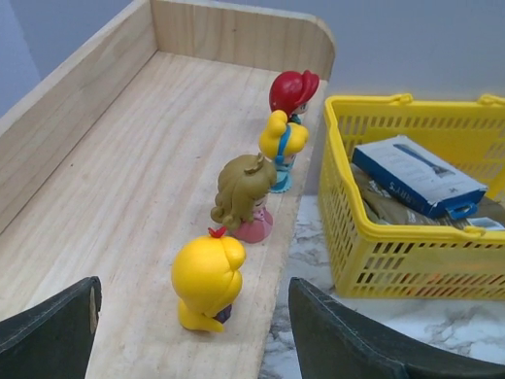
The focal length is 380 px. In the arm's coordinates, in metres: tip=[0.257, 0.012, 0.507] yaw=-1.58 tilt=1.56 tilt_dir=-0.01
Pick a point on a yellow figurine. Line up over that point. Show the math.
Yellow figurine: at (205, 266)
Going straight down, the gripper lands at: (196, 356)
Offset right in the picture ≈ 0.005 m
Offset up in the picture ≈ 0.022 m
Picture right, in the arm's axes = (cos(yaw), sin(yaw)) = (cos(-1.58), sin(-1.58)) = (-0.009, -1.000)
Picture up, in the arm's axes = (-sin(yaw), cos(yaw)) = (1.000, -0.009)
Move = offset right × picture right + offset up × picture up = 0.005 × (-0.009, -1.000) + 0.022 × (1.000, -0.009) = (0.022, -0.005) m
Goal = tip + move = (0.257, 0.012) + (0.022, -0.005) = (0.279, 0.007) m
Length of the move = √(0.022² + (-0.005)²) = 0.023 m
Lined up to begin with (within 0.02 m)? 0.023 ≥ 0.02, so no
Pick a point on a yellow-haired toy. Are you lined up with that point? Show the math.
Yellow-haired toy: at (283, 138)
Going straight down, the gripper lands at: (196, 356)
Offset right in the picture ≈ 0.055 m
Offset up in the picture ≈ 0.127 m
Picture right, in the arm's axes = (cos(yaw), sin(yaw)) = (cos(-1.58), sin(-1.58)) = (-0.009, -1.000)
Picture up, in the arm's axes = (-sin(yaw), cos(yaw)) = (1.000, -0.009)
Move = offset right × picture right + offset up × picture up = 0.055 × (-0.009, -1.000) + 0.127 × (1.000, -0.009) = (0.127, -0.056) m
Goal = tip + move = (0.257, 0.012) + (0.127, -0.056) = (0.384, -0.044) m
Length of the move = √(0.127² + (-0.056)²) = 0.139 m
Lined up (within 0.02 m)? 0.139 ≥ 0.02, so no
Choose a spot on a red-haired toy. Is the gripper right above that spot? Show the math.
Red-haired toy: at (294, 87)
Going straight down, the gripper lands at: (196, 356)
Offset right in the picture ≈ 0.071 m
Offset up in the picture ≈ 0.187 m
Picture right, in the arm's axes = (cos(yaw), sin(yaw)) = (cos(-1.58), sin(-1.58)) = (-0.009, -1.000)
Picture up, in the arm's axes = (-sin(yaw), cos(yaw)) = (1.000, -0.009)
Move = offset right × picture right + offset up × picture up = 0.071 × (-0.009, -1.000) + 0.187 × (1.000, -0.009) = (0.186, -0.073) m
Goal = tip + move = (0.257, 0.012) + (0.186, -0.073) = (0.443, -0.061) m
Length of the move = √(0.186² + (-0.073)²) = 0.200 m
Lined up (within 0.02 m)? 0.200 ≥ 0.02, so no
